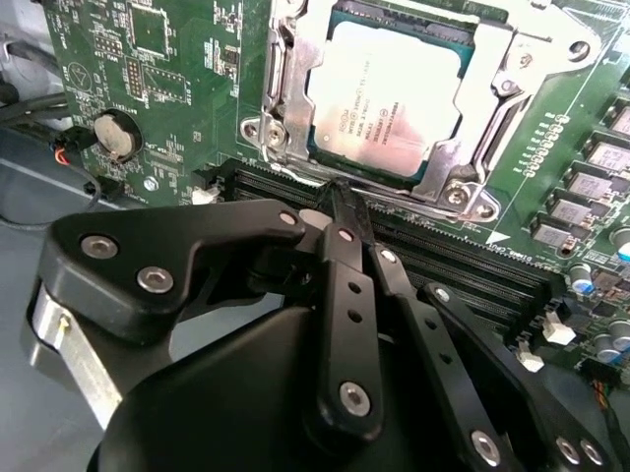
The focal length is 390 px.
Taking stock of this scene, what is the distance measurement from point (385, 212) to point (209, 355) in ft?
0.346

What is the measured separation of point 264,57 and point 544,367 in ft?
0.577

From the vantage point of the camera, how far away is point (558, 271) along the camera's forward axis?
5.77 inches

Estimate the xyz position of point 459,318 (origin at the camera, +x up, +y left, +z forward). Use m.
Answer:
(-0.025, -0.043, 0.114)

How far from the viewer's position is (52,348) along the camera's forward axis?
0.077m

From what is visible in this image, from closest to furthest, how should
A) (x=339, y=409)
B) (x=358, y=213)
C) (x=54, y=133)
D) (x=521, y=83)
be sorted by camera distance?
(x=339, y=409)
(x=521, y=83)
(x=358, y=213)
(x=54, y=133)

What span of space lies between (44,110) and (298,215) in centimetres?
17.1

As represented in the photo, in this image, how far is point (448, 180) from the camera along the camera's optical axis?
13.5 cm

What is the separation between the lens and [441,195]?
0.138 meters

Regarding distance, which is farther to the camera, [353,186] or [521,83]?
[353,186]

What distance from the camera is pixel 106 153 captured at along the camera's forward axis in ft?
0.610

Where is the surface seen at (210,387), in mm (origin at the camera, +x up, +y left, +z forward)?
(-25, 17, 63)

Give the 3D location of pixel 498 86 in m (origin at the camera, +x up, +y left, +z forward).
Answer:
(0.043, -0.054, 0.114)

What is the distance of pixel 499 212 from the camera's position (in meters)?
0.141

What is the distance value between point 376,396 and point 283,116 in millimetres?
108

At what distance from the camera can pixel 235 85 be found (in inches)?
5.80

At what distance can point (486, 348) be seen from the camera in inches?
4.14

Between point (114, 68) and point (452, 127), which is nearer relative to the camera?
point (452, 127)

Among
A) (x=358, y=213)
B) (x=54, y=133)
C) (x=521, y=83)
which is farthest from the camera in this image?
(x=54, y=133)

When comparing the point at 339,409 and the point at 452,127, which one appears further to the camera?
the point at 452,127

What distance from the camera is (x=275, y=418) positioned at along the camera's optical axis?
6.3 centimetres

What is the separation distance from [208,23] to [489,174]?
11.1 cm

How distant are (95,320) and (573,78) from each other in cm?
13.4
